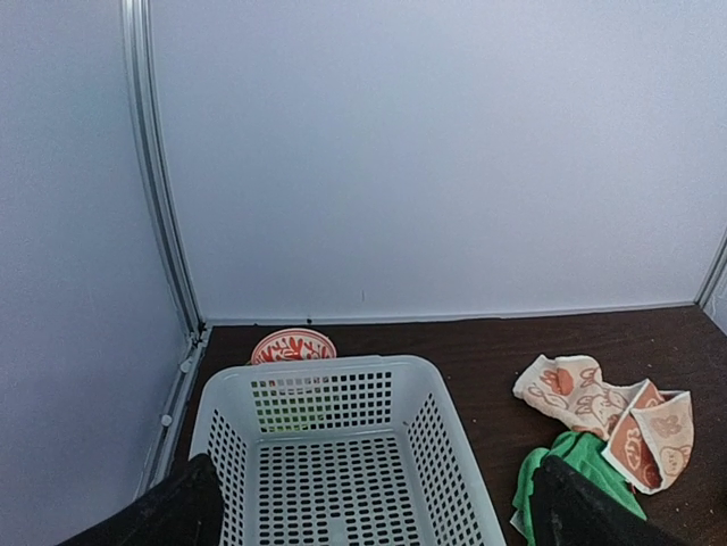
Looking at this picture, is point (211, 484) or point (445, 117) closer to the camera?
point (211, 484)

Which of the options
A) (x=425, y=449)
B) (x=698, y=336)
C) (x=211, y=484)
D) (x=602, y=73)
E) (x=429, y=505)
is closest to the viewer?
(x=211, y=484)

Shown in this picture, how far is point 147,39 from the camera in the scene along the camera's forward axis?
0.390m

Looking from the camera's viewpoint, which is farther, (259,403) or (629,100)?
(629,100)

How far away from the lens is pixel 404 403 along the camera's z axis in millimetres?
448

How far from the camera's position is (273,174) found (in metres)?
0.533

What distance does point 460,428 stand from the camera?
1.165 ft

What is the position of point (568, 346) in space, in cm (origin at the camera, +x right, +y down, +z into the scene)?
(34.6, 11.0, 61.1)

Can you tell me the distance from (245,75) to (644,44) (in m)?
0.631

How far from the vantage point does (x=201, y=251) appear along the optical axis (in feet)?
1.933

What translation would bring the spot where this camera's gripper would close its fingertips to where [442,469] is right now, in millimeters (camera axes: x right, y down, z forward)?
(70, 137, 265)

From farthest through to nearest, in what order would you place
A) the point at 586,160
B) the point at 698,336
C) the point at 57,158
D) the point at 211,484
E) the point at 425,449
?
the point at 698,336 > the point at 586,160 > the point at 425,449 > the point at 57,158 > the point at 211,484

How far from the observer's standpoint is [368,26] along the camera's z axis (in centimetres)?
42.9

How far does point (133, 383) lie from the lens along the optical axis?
0.440 meters

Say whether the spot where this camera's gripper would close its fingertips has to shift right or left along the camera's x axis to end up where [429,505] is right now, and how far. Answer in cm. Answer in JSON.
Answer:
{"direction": "right", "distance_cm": 6.1}

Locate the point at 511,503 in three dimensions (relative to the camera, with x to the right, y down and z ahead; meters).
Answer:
(0.163, 0.257, 0.380)

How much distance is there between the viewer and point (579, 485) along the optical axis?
7.1 cm

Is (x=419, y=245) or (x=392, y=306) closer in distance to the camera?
(x=419, y=245)

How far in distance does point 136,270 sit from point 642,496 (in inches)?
29.84

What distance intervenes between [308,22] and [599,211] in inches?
22.37

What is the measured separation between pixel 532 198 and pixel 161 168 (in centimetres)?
58.6

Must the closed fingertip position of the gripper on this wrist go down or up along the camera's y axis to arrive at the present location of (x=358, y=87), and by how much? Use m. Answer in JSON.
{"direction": "up", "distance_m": 0.321}

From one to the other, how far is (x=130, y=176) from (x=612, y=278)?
877 millimetres

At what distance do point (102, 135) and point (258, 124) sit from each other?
0.216 m

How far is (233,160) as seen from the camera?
51.4 cm

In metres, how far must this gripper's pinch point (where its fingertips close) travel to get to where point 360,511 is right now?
0.345

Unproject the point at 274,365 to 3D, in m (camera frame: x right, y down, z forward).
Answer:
(-0.113, 0.093, 0.421)
